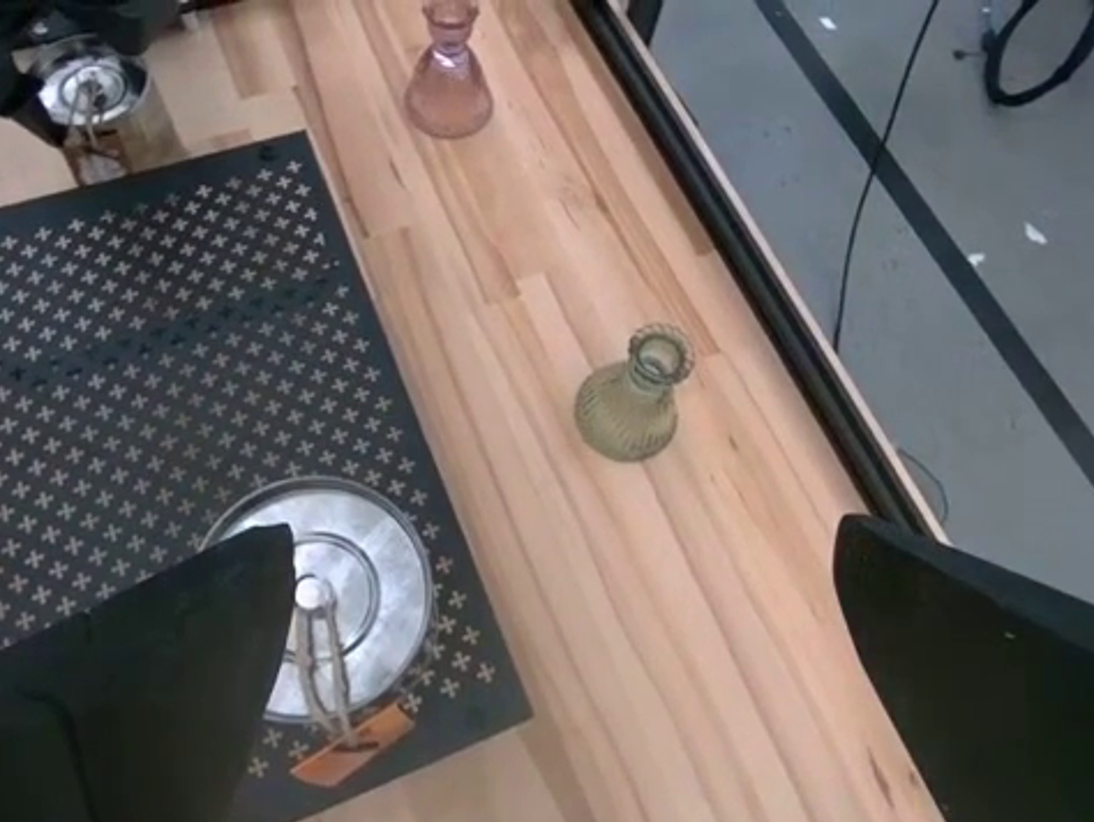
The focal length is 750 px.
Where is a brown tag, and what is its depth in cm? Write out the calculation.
Position in the image: (331, 765)
Edge pixels: (306, 782), (407, 717)
Size in the image = √((407 - 306)² + (782 - 717)²) = 120 px
True size ≈ 3.8 cm
Depth = focal length × true size / size in the image = 750 × 3.8 / 120 = 23.8 cm
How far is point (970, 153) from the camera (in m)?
1.757
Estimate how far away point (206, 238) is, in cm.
37.5
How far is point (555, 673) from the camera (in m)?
0.444
